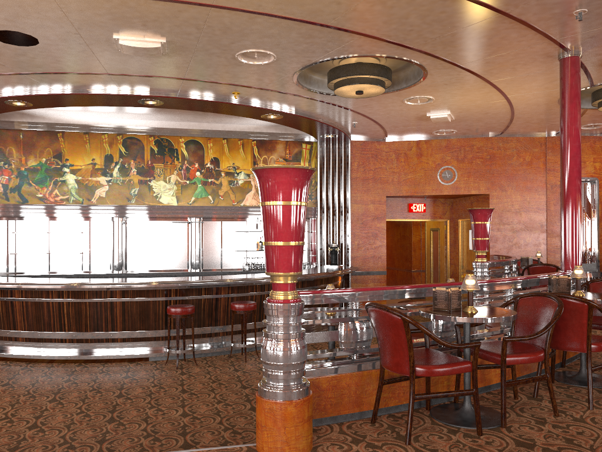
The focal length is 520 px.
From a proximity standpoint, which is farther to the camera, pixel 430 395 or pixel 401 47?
pixel 401 47

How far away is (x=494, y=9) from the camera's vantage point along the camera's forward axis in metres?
4.53

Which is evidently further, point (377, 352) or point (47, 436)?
point (47, 436)

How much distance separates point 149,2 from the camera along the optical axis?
4386 millimetres

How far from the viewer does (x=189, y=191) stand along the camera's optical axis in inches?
393

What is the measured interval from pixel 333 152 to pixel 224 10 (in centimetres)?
604

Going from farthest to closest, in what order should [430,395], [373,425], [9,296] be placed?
[9,296]
[373,425]
[430,395]

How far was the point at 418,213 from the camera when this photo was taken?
1126cm

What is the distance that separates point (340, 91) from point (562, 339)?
3.96 meters

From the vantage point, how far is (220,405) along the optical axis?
198 inches

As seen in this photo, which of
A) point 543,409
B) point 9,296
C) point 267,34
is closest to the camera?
point 543,409

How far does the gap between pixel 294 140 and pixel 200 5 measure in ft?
19.8

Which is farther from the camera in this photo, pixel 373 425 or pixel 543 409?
pixel 543 409

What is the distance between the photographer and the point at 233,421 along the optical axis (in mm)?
4614

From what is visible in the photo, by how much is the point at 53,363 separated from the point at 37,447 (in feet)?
9.66

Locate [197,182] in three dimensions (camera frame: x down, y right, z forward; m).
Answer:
(-0.98, -1.98, 10.01)

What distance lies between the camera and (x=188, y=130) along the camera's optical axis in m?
9.91

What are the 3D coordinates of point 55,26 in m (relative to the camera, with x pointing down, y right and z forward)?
(-1.94, -2.30, 4.88)

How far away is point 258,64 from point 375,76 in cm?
138

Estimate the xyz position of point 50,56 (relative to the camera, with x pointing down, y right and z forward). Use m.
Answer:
(-1.93, -2.73, 5.69)

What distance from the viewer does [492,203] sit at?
10.1 metres

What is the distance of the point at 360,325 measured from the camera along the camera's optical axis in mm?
3572

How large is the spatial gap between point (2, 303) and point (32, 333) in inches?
23.7
